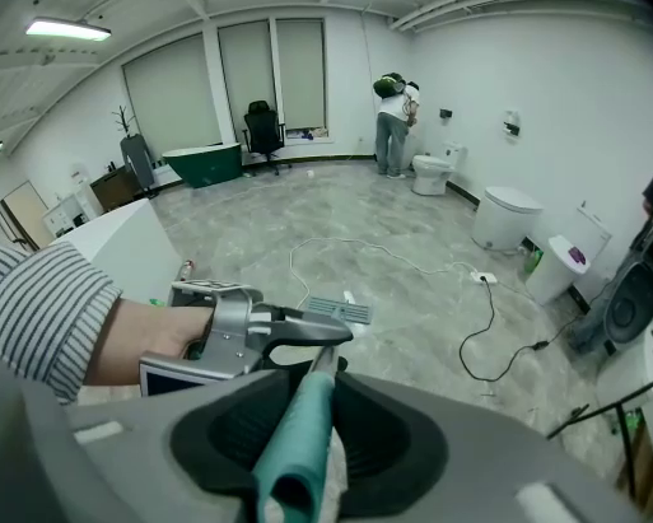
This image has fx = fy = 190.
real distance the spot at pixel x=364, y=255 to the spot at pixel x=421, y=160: 160 cm.
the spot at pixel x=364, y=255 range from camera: 138 cm.
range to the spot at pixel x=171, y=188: 289 cm.
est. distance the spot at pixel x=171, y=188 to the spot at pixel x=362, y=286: 389 cm.
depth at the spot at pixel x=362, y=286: 115 cm.
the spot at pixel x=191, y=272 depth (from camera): 122 cm.
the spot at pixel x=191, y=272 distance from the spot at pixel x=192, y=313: 140 cm.
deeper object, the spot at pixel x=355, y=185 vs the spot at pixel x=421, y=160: The spot at pixel x=355, y=185.
